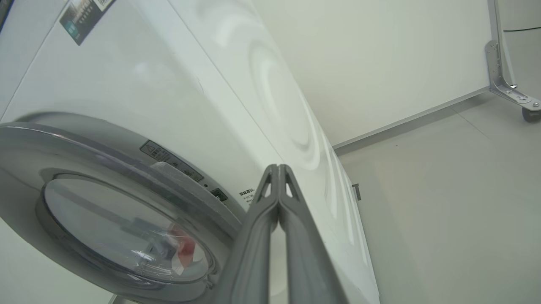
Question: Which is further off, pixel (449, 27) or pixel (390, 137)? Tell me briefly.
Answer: Between pixel (449, 27) and pixel (390, 137), the object deeper in the scene is pixel (390, 137).

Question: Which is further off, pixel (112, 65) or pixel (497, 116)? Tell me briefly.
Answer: Between pixel (112, 65) and pixel (497, 116), the object deeper in the scene is pixel (497, 116).

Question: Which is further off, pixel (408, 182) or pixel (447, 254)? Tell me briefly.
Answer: Between pixel (408, 182) and pixel (447, 254), the object deeper in the scene is pixel (408, 182).

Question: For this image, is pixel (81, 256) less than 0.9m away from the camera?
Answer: Yes.

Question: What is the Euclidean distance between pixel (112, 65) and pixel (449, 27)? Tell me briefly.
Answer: The direct distance between pixel (112, 65) and pixel (449, 27) works out to 0.852m.

